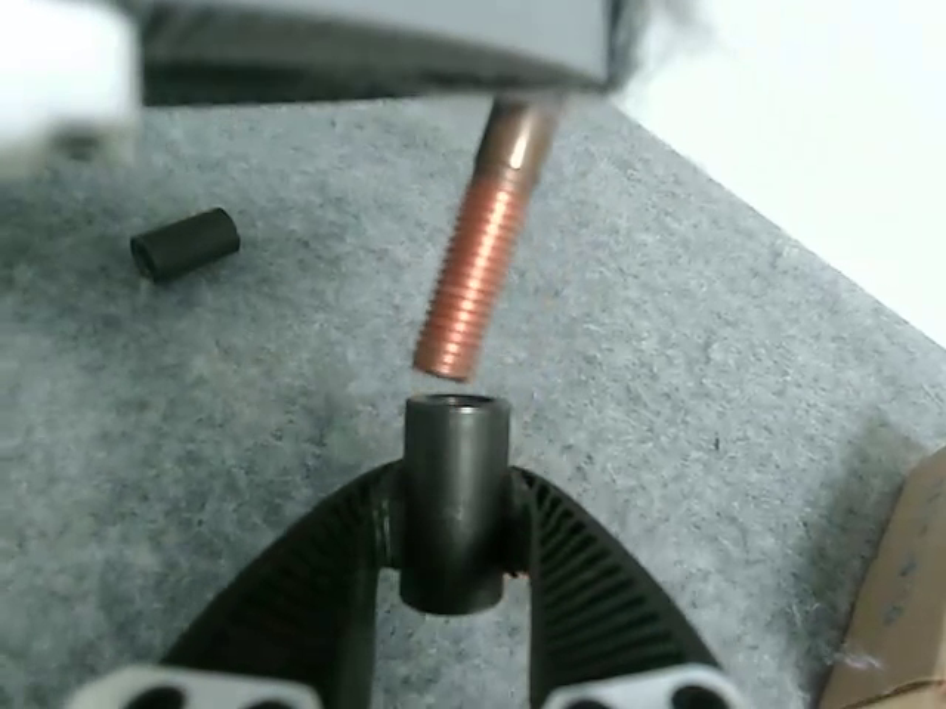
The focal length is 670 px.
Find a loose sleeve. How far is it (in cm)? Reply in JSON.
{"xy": [184, 245], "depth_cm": 23.3}
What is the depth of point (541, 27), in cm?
6.9
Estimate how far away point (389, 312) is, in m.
0.263
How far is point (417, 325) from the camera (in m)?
0.264
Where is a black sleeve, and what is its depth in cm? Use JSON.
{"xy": [454, 497], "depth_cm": 11.2}
